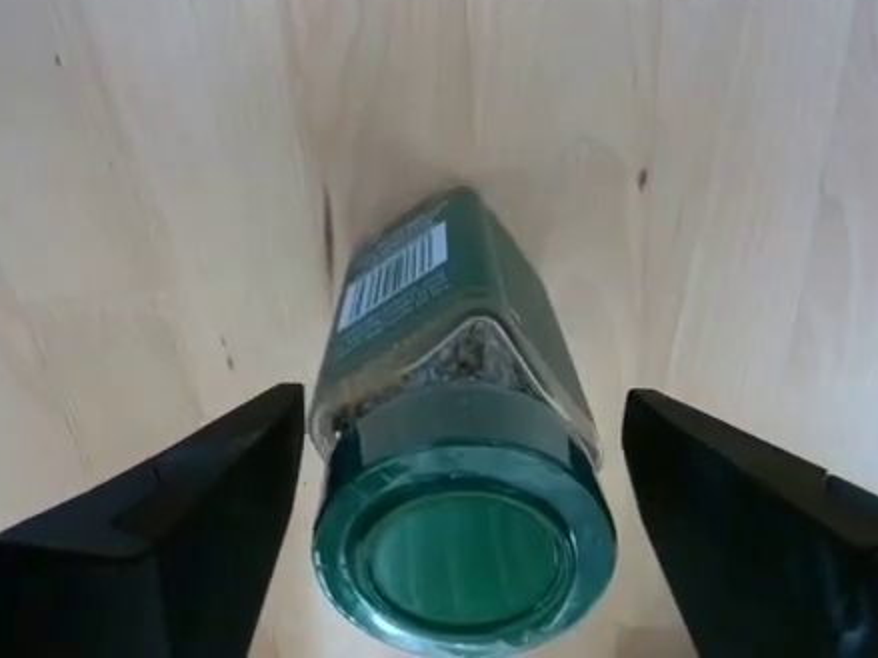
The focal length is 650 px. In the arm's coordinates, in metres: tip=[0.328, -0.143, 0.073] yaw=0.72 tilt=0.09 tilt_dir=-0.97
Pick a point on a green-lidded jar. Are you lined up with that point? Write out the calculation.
Green-lidded jar: pixel (465, 547)
Where the gripper would land: (465, 416)
Offset right in the image: about -0.002 m
Offset up in the image: about -0.001 m
Image right, in the arm's axes = (cos(yaw), sin(yaw)) = (cos(0.72), sin(0.72)) = (0.752, 0.659)
Image up, in the arm's axes = (-sin(yaw), cos(yaw)) = (-0.659, 0.752)
Move = offset right * image right + offset up * image up = -0.002 * (0.752, 0.659) + (-0.001) * (-0.659, 0.752) = (-0.001, -0.002) m
Goal = tip + move = (0.328, -0.143) + (-0.001, -0.002) = (0.327, -0.145) m
Distance to move = sqrt((-0.001)^2 + (-0.002)^2) = 0.002 m
Lined up (within 0.02 m)? 0.002 < 0.02, so yes
